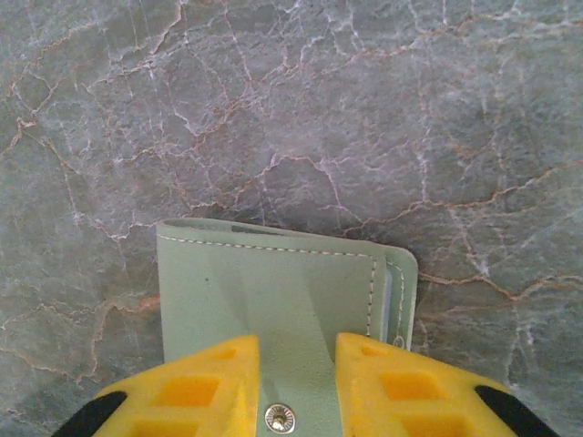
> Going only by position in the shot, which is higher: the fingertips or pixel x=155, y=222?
pixel x=155, y=222
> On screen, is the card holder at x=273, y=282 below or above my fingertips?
above
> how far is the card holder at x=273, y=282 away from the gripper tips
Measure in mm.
18
